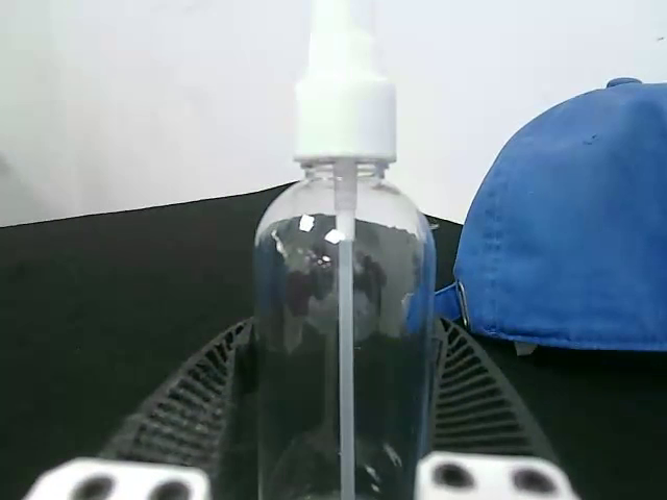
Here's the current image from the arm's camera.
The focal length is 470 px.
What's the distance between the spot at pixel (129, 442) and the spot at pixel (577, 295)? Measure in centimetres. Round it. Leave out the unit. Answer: 17
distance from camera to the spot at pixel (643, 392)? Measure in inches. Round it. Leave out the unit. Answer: 7
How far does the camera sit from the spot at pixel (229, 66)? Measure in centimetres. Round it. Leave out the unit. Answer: 65
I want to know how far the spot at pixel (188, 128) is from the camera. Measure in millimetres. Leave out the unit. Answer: 739
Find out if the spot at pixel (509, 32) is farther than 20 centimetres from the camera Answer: Yes
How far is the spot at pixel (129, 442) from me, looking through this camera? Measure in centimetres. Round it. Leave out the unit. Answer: 8
